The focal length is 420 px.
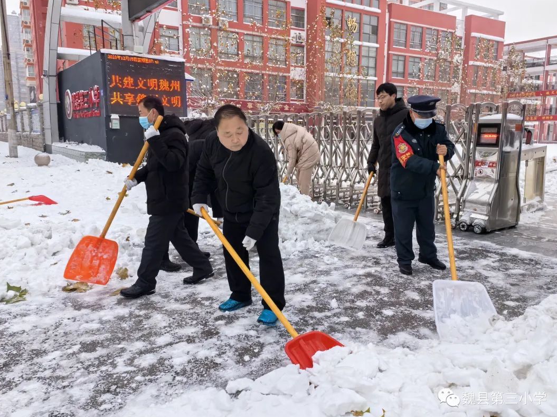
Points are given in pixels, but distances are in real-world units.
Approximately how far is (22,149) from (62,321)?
19443 millimetres

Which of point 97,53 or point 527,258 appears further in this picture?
point 97,53

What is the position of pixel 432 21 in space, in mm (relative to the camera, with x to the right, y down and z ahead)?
(15010, -18243, 40434)

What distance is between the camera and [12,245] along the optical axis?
4.47 metres

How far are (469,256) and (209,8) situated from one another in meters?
30.2

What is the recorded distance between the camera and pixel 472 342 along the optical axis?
105 inches

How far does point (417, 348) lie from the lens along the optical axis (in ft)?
9.28

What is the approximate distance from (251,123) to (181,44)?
21457 millimetres

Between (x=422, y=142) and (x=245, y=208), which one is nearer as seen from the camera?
(x=245, y=208)

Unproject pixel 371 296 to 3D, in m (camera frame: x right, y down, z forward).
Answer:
(0.85, 0.80, 3.78)

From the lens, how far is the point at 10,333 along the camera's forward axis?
10.2ft

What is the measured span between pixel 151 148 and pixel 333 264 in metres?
2.37

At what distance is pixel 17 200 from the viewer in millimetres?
6575

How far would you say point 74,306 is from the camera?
3598 millimetres

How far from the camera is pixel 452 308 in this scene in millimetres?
2988

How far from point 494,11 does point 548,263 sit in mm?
50943

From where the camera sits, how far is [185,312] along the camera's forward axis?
3.47m

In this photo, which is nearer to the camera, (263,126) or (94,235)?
(94,235)

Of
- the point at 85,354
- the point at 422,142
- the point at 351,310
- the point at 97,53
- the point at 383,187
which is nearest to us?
the point at 85,354

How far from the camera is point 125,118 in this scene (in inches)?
458

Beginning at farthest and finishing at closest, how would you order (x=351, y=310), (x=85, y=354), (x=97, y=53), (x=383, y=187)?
(x=97, y=53) > (x=383, y=187) > (x=351, y=310) > (x=85, y=354)

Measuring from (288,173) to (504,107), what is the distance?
11.3 ft

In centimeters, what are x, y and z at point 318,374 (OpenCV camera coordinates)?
(22, 91, 228)
